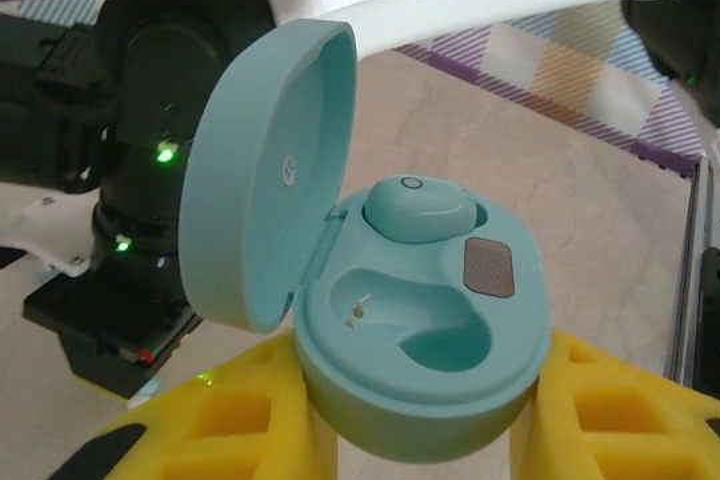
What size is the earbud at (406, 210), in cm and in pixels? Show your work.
Physical span ~ 2.1 cm
Endpoints: (364, 210), (476, 210)
Span in pixels = 476 - 364 = 112 px
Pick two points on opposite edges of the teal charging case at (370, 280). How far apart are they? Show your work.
Physical span ~ 5.8 cm
Endpoints: (210, 99), (503, 430)
Span in pixels = sqrt((503 - 210)**2 + (430 - 99)**2) = 442 px
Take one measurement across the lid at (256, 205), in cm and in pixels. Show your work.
Physical span ~ 4.7 cm
Endpoints: (228, 325), (301, 20)
Span in pixels = sqrt((301 - 228)**2 + (325 - 20)**2) = 314 px
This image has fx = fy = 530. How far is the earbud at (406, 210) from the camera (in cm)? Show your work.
Depth = focal length * physical span / span in pixels = 530 * 2.1 / 112 = 9.9 cm
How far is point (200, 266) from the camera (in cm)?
6.5
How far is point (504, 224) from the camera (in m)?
0.102
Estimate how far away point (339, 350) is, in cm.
6.9
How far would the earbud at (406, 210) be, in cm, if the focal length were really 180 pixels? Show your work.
Depth = focal length * physical span / span in pixels = 180 * 2.1 / 112 = 3.4 cm
